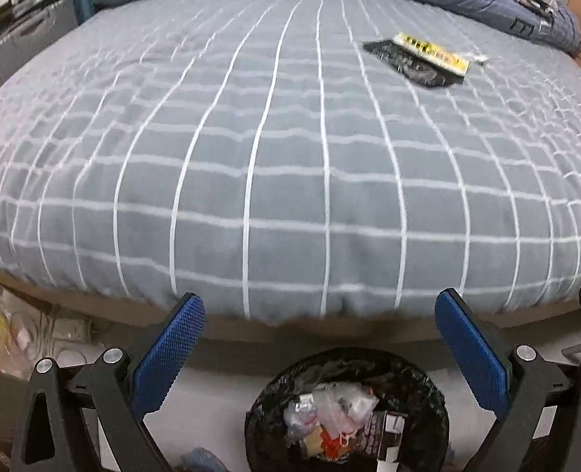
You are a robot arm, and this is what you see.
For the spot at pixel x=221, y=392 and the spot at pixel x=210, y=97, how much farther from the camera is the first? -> 0.328 meters
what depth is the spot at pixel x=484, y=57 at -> 0.302 meters
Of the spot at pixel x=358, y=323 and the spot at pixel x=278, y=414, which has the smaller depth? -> The spot at pixel x=358, y=323
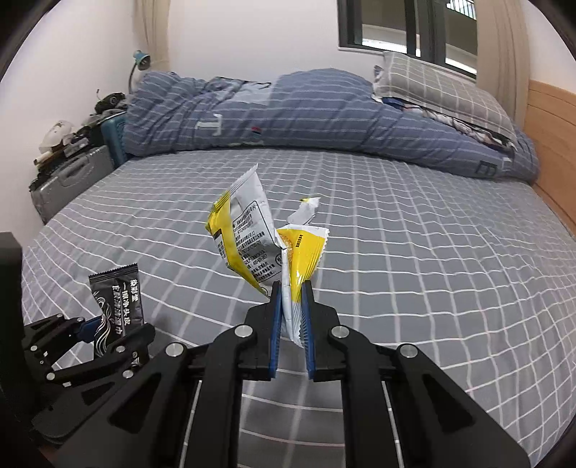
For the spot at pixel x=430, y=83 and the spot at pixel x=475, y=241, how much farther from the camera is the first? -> 0.253 meters
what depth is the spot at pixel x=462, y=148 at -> 0.586 meters
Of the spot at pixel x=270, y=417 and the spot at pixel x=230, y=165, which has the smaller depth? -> The spot at pixel x=270, y=417
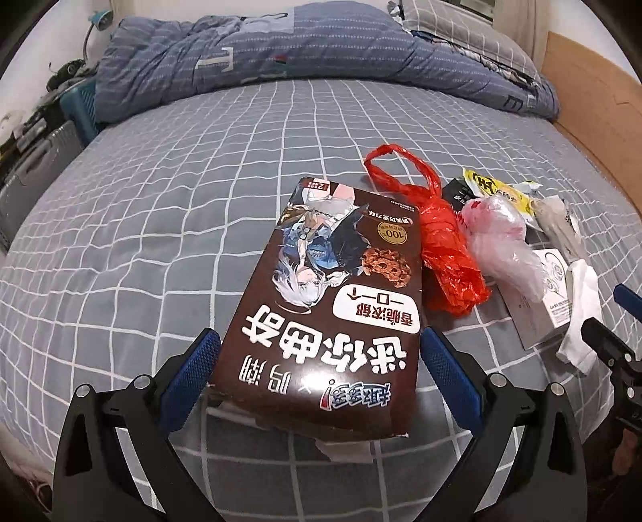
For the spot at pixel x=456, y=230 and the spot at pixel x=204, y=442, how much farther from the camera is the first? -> 0.057 meters
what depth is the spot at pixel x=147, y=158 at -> 0.329 meters
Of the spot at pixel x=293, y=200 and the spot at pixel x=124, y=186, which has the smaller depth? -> The spot at pixel x=293, y=200
